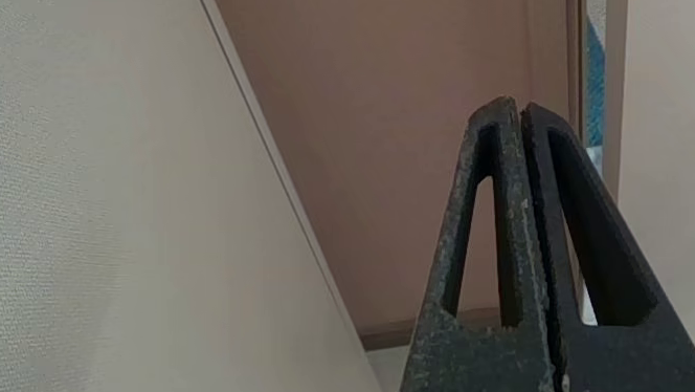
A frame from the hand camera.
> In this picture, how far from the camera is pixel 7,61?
I'd estimate 26.9 cm.
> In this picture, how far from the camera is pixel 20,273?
I'd estimate 26.0 cm.
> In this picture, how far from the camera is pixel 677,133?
I'd estimate 56.8 cm.
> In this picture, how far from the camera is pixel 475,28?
I'd estimate 62.8 cm.
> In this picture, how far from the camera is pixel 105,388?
I'd estimate 30.0 cm.
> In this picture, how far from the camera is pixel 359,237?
I'd estimate 83.4 cm.
